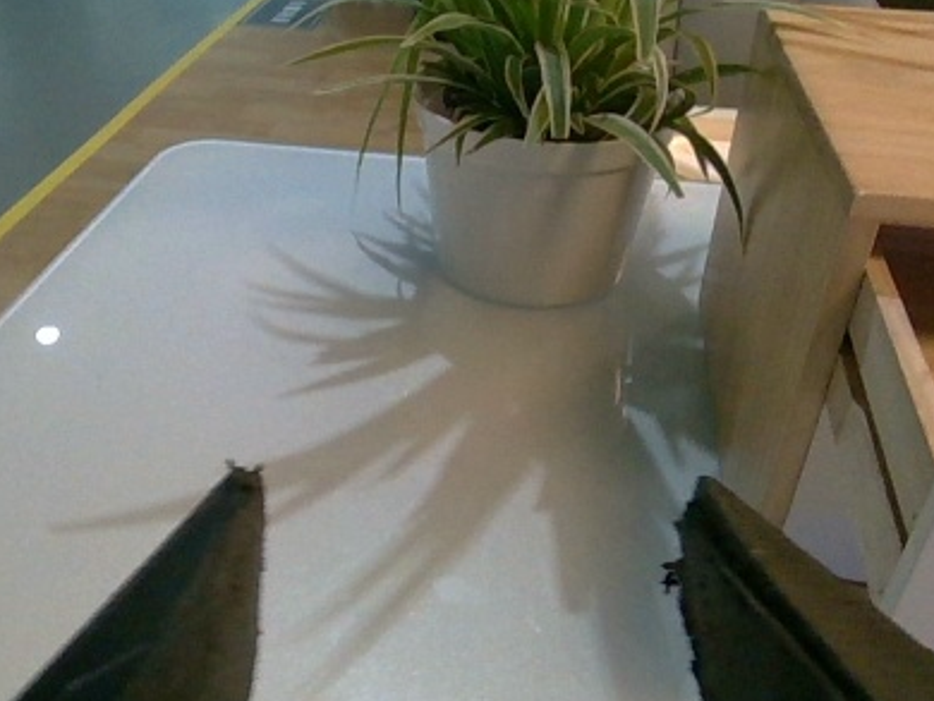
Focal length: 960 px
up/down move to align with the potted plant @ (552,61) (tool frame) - 66 millimeters down
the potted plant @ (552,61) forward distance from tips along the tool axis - 401 millimeters
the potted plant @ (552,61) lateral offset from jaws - 80 millimeters right
